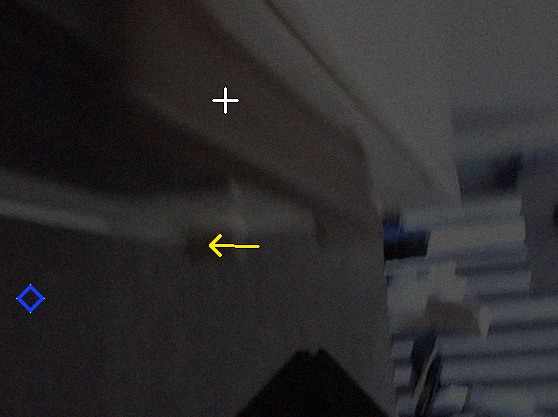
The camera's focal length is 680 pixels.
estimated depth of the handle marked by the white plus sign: 13 centimetres.
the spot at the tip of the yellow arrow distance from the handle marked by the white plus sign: 23 centimetres.
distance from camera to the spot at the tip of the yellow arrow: 35 centimetres.
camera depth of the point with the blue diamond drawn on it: 34 centimetres.
